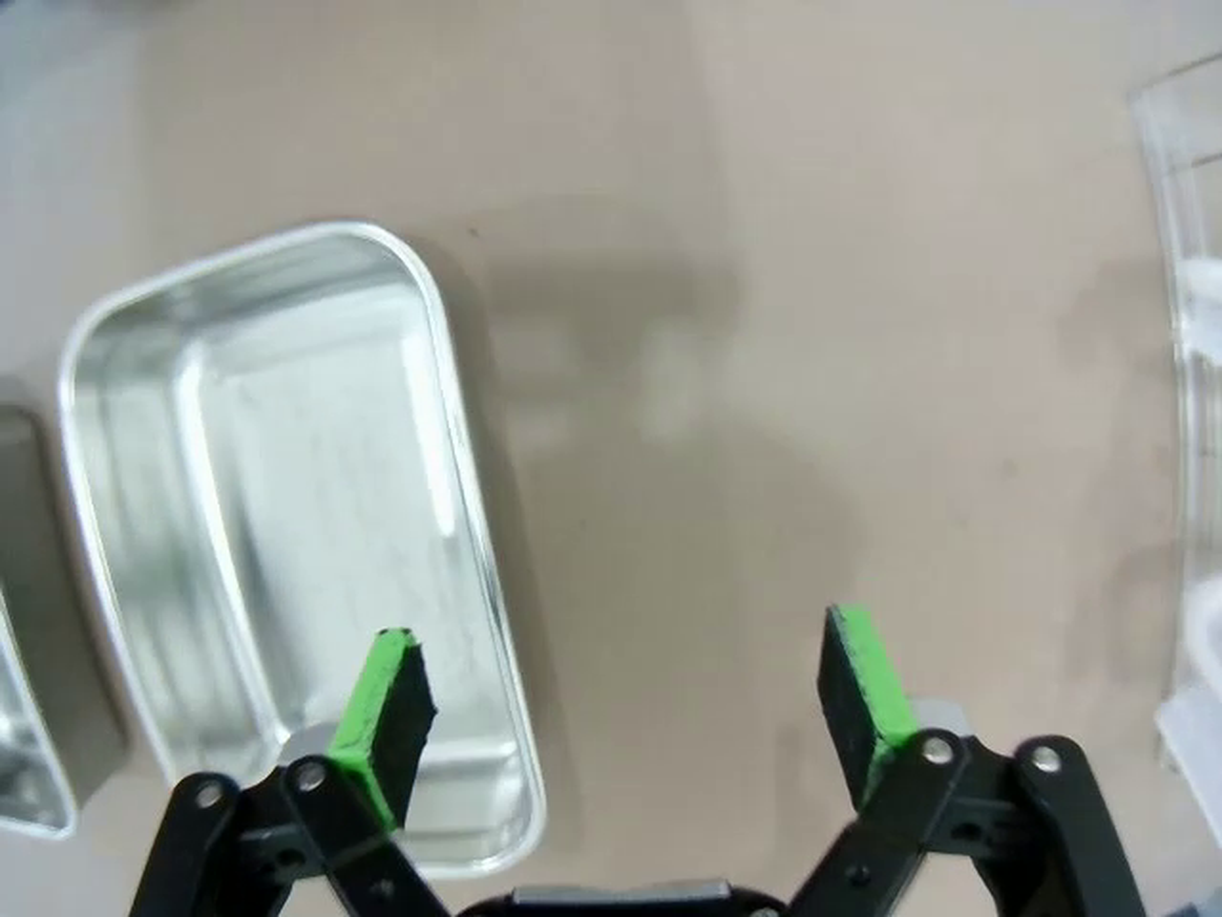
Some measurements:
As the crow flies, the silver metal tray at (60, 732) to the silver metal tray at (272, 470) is 14.0 centimetres.
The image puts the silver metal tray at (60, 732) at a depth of 19.1 centimetres.
